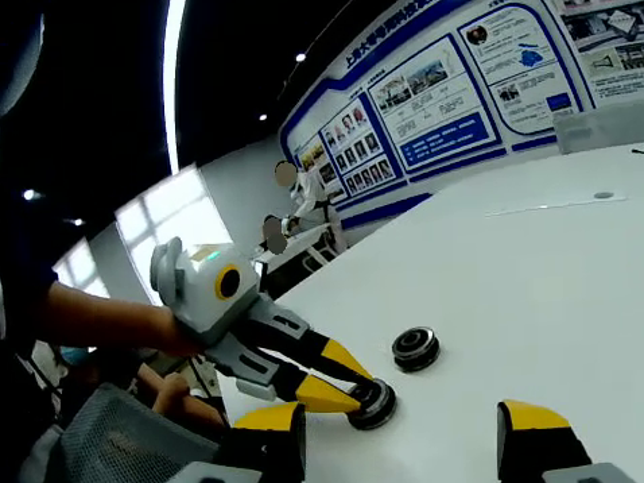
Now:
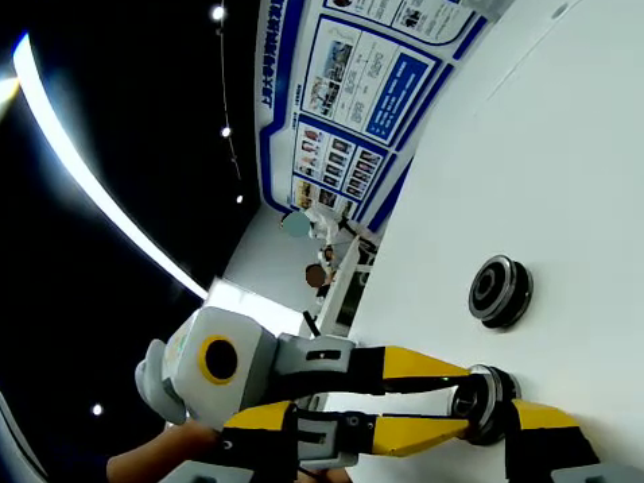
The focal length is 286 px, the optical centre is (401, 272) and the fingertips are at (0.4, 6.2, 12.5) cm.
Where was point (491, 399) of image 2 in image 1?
[380, 401]
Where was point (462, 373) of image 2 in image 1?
[368, 377]
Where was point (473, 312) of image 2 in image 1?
[393, 349]
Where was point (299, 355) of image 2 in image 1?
[269, 313]
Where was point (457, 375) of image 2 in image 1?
[365, 376]
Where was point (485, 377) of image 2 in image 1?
[381, 387]
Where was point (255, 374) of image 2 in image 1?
[236, 306]
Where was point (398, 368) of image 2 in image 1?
[331, 354]
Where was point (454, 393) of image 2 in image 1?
[355, 386]
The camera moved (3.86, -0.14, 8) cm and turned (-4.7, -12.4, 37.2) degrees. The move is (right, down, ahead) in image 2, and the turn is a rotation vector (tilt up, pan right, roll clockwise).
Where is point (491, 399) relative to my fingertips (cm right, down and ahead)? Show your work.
Match in image 1: (380, 401)
Lens distortion: significant, but it mostly cancels in the depth
Corrected for the turn = (380, 401) rotated by (4.7, 12.4, -37.2) degrees = (514, 346)
Shift in y = 346 - 399 = -53 px
Pixels from centre = 346 - 272 = 74 px
Depth = (focal length * move down - pixels from centre * move ahead) / shift = (286 * (-0.14) - 74 * 8) / (-53) = (-40.04 - 592) / (-53) = -632.04 / (-53) = 11.9 cm
Right of the camera ~ 4.2 cm
Down from the camera ~ 5.9 cm
From the fingertips = (right, down, depth) - fingertips = (4.2, 5.9, 11.9) - (0.4, 6.2, 12.5) = (3.8, -0.3, -0.6) cm
Between the fingers? maybe
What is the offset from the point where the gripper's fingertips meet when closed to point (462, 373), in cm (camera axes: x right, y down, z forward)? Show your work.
Match in image 1: (368, 377)
Lens distortion: small
Corrected for the turn = (368, 377) rotated by (4.7, 12.4, -37.2) degrees = (489, 334)
Shift in y = 334 - 373 = -39 px
Pixels from centre = 334 - 272 = 62 px
Depth = (focal length * move down - pixels from centre * move ahead) / shift = (286 * (-0.14) - 62 * 8) / (-39) = (-40.04 - 496) / (-39) = -536.04 / (-39) = 13.7 cm
Right of the camera ~ 3.1 cm
Down from the camera ~ 5.1 cm
From the fingertips = (right, down, depth) - fingertips = (3.1, 5.1, 13.7) - (0.4, 6.2, 12.5) = (2.7, -1.1, 1.2) cm
Between the fingers? maybe
